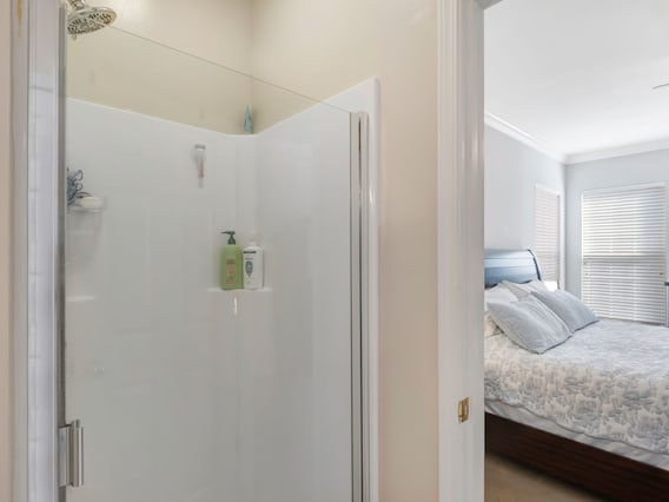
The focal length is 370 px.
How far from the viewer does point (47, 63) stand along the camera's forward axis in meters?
0.67

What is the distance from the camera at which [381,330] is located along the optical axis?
117 cm

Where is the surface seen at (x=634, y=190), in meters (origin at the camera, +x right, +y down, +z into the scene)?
(3.59, -0.73, 4.33)

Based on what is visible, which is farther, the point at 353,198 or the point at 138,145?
the point at 138,145

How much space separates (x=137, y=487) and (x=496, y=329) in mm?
2314

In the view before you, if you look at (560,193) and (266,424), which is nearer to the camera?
(266,424)

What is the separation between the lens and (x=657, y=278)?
13.6ft

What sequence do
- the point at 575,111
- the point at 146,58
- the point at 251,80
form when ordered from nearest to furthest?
the point at 146,58 < the point at 251,80 < the point at 575,111

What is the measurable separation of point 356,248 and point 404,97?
48 centimetres

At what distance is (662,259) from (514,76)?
3174 mm

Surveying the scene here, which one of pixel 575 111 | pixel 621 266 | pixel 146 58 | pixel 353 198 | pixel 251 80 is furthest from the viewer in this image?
pixel 621 266

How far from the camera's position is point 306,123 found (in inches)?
56.2

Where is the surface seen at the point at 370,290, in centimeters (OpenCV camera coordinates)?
(12, 12, 118)

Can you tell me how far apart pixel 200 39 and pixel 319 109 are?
0.86 metres

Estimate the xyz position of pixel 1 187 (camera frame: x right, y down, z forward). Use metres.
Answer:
(-0.50, -0.10, 0.59)

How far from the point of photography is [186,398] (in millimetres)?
1647

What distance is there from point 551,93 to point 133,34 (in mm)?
2904

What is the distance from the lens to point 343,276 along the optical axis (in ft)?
4.21

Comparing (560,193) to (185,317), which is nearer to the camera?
(185,317)

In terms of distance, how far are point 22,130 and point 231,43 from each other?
151cm

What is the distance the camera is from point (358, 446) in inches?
47.6

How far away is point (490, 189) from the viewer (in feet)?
11.2

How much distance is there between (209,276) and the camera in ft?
5.66
